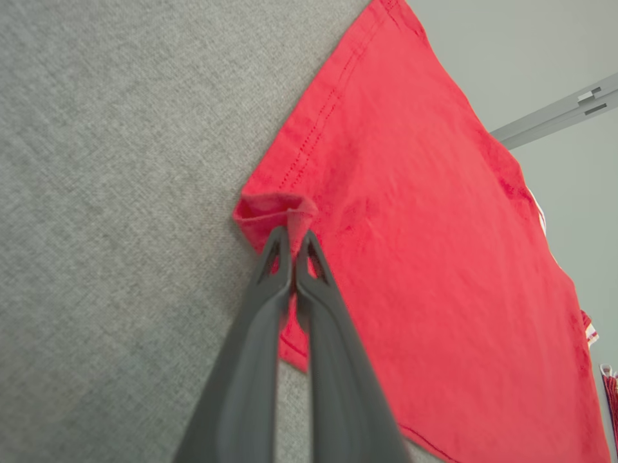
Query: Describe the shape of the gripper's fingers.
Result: The gripper's fingers are long and taper to narrow tips.
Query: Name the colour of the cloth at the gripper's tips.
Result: The cloth is bright red.
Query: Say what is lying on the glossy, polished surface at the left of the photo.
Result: The surface at the left isn't glossy or polished but matte and fabric-like, and a piece of cloth is lying on it.
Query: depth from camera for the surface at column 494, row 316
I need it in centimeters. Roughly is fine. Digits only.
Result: 21
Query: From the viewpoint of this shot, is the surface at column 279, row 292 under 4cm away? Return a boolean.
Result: False
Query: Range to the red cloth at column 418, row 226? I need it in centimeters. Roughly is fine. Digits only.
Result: 18
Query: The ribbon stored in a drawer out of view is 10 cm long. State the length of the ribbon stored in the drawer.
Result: The ribbon in the drawer is 10 cm long.
